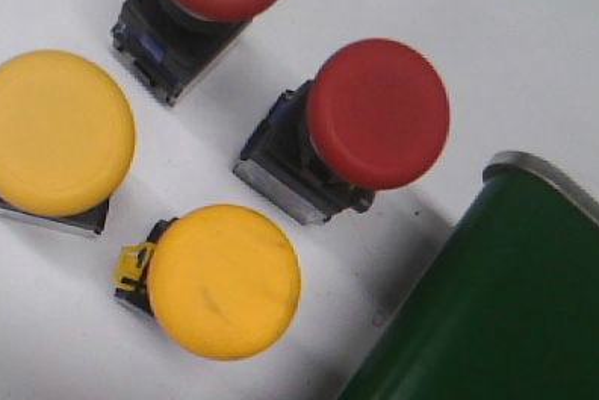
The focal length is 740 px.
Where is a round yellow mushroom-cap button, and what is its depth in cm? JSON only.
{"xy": [50, 118], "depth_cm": 17.2}
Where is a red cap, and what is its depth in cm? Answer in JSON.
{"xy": [377, 114], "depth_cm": 18.8}
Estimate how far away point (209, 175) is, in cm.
25.5
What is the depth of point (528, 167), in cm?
20.4
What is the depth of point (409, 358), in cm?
19.5
